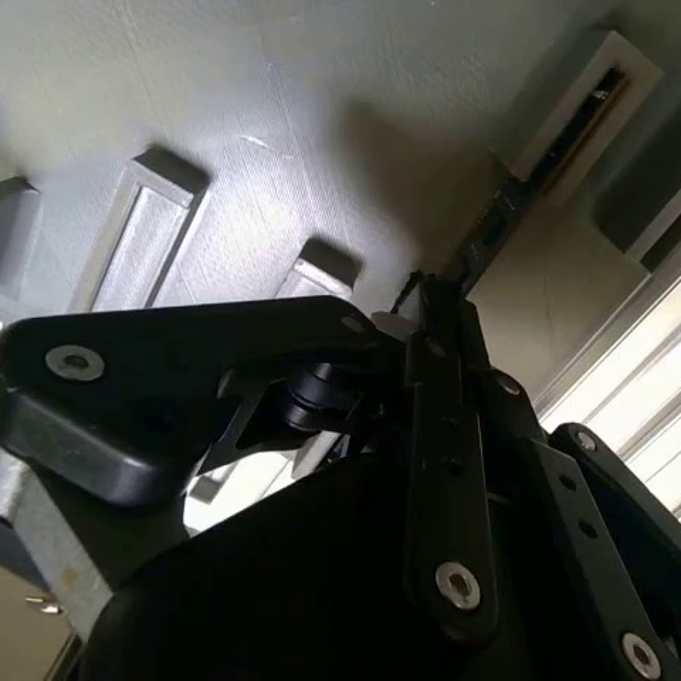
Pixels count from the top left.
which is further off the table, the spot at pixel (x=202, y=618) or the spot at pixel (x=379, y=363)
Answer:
the spot at pixel (x=202, y=618)
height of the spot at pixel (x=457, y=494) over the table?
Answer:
about 97mm
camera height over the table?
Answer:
about 154mm
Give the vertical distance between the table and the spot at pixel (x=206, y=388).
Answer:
about 86mm
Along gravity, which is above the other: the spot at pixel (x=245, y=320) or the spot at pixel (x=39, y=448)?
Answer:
the spot at pixel (x=39, y=448)
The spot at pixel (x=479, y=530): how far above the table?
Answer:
about 103mm
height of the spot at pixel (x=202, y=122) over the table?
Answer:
about 0mm
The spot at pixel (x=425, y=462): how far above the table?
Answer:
about 92mm
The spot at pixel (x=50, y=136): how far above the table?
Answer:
about 0mm
